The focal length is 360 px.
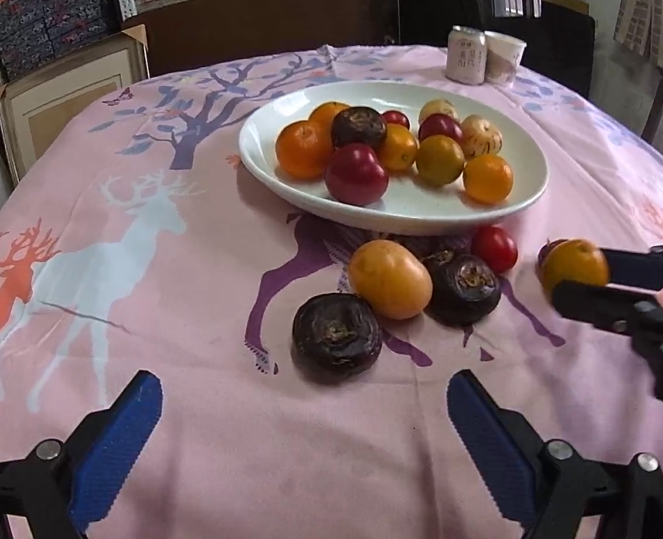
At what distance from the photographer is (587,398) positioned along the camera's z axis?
0.475ft

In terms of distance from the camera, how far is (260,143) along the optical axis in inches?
10.95

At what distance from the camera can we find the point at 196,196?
0.26 meters

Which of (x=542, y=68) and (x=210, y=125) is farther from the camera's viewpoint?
(x=542, y=68)

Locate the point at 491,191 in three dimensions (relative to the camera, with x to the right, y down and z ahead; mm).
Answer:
(112, -54, 231)

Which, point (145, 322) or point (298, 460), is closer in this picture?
point (298, 460)

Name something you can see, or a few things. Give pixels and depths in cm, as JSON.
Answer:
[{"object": "dark fruit", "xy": [337, 338], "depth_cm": 15.7}]

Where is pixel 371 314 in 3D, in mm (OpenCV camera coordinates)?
(18, 21, 165)

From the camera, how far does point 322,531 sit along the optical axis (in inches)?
4.44

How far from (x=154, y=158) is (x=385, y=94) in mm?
254

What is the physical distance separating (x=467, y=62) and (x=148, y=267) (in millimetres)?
525

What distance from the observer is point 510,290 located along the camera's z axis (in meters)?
0.20

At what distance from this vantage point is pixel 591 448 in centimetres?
12.5

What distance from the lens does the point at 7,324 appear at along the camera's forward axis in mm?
171

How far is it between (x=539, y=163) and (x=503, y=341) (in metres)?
0.16

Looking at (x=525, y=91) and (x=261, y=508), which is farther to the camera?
(x=525, y=91)

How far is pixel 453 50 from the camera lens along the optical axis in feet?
1.53

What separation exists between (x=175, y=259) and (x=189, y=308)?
0.04m
